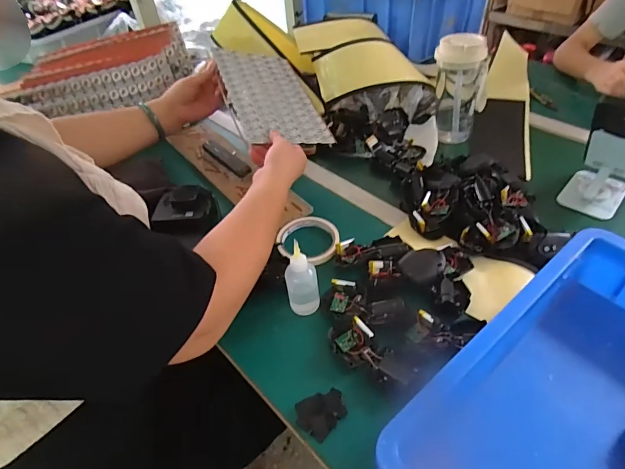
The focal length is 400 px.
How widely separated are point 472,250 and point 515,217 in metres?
0.08

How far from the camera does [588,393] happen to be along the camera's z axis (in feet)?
1.29

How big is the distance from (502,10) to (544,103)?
52.35 inches

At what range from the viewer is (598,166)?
64.7 centimetres

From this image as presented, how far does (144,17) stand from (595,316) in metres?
1.04

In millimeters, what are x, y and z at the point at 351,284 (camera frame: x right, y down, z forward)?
(49, 63, 494)

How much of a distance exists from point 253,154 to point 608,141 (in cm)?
54.2

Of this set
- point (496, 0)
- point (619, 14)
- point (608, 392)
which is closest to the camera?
point (608, 392)

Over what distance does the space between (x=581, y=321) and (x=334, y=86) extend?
2.209 feet

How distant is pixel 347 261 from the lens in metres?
0.55

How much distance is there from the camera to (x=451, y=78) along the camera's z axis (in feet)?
2.42

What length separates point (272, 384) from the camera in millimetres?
447

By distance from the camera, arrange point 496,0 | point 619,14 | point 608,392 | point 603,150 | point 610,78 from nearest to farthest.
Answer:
point 608,392 → point 603,150 → point 610,78 → point 619,14 → point 496,0

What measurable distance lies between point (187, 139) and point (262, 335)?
1.689 ft

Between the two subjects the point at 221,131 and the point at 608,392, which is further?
the point at 221,131

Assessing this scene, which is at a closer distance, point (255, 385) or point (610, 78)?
point (255, 385)

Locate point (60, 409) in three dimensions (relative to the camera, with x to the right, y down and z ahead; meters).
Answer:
(-0.253, 0.176, 0.417)

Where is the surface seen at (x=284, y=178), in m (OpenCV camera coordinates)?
(-0.038, -0.077, 0.556)

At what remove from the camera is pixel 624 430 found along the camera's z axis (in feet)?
1.19

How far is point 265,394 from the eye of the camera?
1.441 feet

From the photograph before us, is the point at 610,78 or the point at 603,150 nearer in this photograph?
the point at 603,150

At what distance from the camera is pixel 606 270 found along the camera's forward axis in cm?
45.2

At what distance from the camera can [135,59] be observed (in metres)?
0.81
